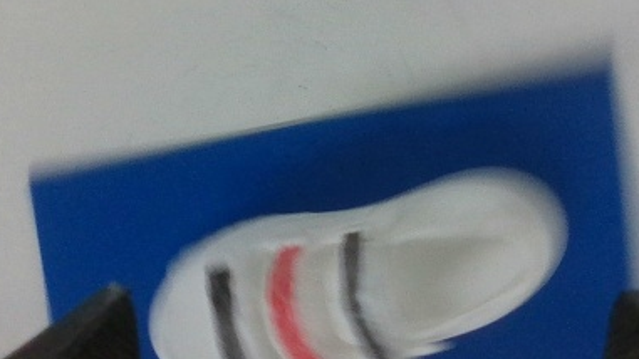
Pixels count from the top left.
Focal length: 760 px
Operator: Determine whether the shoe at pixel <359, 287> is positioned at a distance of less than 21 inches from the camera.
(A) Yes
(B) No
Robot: (A) Yes
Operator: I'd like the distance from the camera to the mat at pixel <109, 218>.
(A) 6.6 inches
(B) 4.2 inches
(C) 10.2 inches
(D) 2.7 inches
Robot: (C) 10.2 inches
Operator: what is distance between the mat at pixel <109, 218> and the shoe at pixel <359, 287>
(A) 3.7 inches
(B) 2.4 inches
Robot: (A) 3.7 inches
